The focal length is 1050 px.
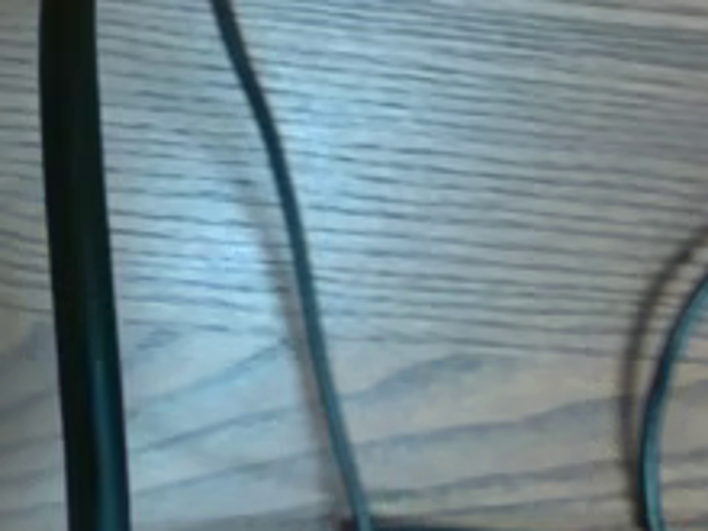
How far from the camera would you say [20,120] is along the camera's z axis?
25.7cm

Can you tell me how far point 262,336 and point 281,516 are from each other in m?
0.050

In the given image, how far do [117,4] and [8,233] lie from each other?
0.064 metres

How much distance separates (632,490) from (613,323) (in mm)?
49

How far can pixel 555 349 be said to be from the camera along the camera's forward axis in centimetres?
30.5

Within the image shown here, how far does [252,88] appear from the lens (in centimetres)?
27.4

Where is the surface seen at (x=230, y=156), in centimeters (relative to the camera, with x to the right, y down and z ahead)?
(-3.3, -2.8, 27.3)

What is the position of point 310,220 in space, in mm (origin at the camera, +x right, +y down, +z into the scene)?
(-13, -12, 281)

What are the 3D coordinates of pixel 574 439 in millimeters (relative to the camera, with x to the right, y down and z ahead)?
(59, 49, 309)

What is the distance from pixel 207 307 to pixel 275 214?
0.099 ft

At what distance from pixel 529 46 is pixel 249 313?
0.334 feet

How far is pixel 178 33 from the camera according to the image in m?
0.267

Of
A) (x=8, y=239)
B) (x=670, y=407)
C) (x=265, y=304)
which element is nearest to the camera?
(x=8, y=239)

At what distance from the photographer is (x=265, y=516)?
0.933ft

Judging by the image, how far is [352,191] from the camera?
28.4 centimetres

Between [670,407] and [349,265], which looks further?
[670,407]

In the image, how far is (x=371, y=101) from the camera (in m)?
0.283

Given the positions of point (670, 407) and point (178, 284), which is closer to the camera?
point (178, 284)

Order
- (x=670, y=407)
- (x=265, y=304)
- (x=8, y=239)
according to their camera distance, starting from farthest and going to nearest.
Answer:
(x=670, y=407), (x=265, y=304), (x=8, y=239)

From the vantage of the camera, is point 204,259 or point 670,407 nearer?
point 204,259

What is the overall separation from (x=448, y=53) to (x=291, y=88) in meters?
0.043

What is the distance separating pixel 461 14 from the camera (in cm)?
28.9

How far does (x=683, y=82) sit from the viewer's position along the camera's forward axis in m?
0.309
